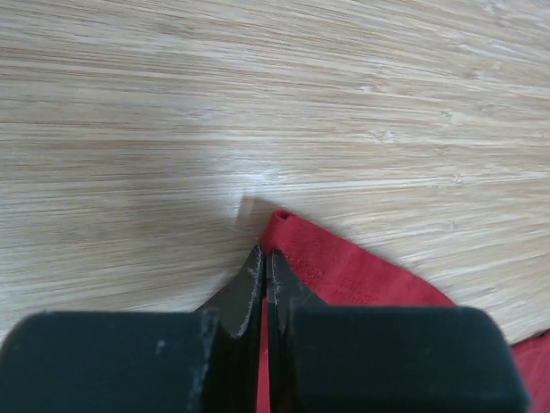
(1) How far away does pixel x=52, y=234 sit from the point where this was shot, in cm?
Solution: 11.6 centimetres
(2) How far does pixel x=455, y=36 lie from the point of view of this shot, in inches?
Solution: 6.8 inches
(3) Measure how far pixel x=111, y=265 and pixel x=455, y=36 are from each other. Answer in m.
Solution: 0.189 metres
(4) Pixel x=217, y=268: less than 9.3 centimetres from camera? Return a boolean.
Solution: False
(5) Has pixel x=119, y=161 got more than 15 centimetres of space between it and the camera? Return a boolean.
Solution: False
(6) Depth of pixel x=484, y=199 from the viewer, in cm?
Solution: 22.0 centimetres
